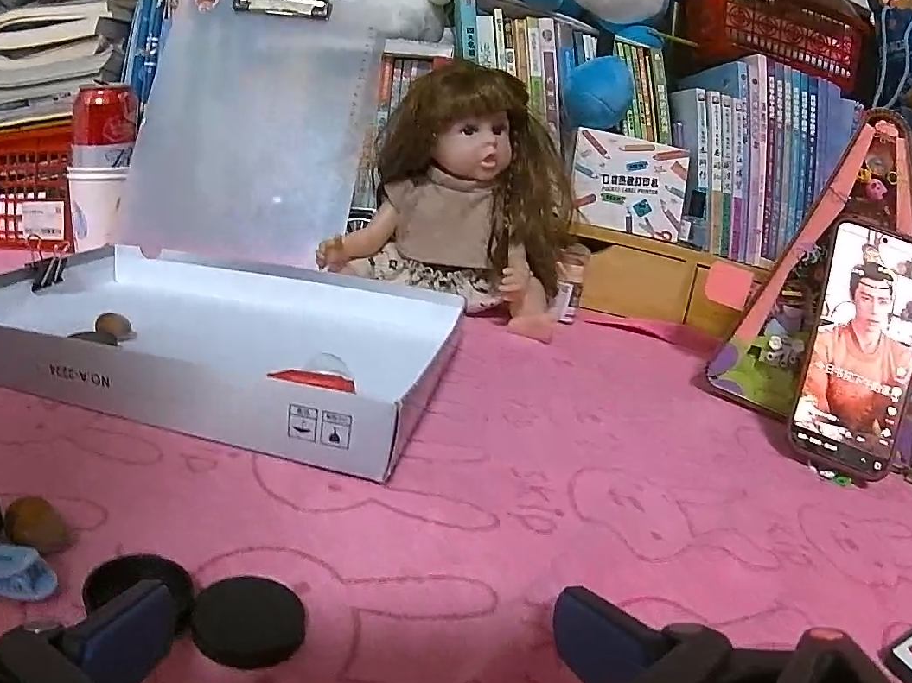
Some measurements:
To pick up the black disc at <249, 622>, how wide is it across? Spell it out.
three centimetres
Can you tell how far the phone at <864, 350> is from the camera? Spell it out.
thirty-two centimetres
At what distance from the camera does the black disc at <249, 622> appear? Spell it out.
eighteen centimetres
